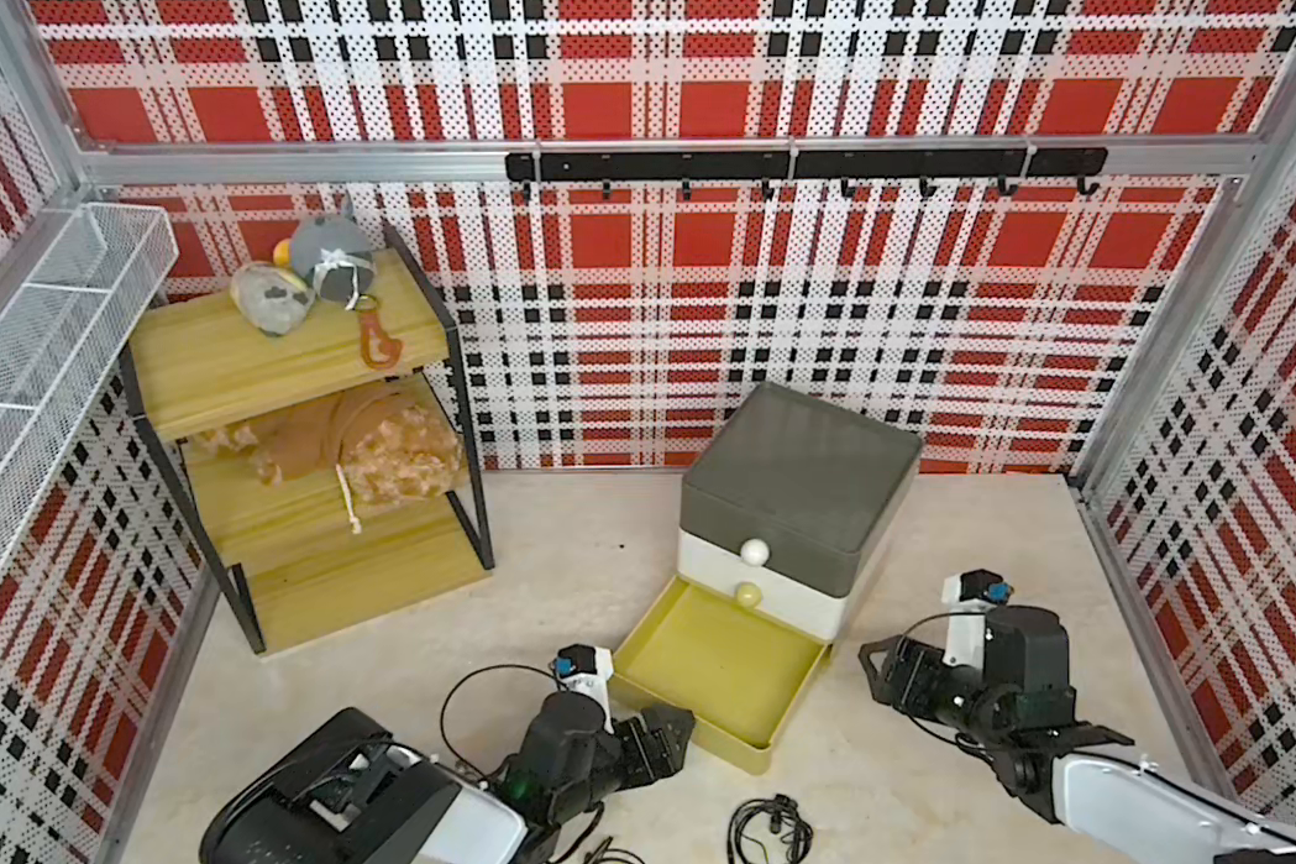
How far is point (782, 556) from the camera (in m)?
0.92
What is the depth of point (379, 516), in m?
0.96
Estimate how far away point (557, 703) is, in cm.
77.6
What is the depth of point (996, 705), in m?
0.73
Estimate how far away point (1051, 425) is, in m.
1.21
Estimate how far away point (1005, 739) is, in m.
0.71
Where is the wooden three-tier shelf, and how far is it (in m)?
(320, 483), 0.968 m
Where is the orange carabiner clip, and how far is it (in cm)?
(391, 354), 86.8 cm
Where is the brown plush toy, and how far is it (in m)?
(389, 444), 0.899 m
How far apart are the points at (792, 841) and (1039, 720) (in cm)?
29.5
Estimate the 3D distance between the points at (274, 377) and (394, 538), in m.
0.34
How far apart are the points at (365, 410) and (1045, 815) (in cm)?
70.2
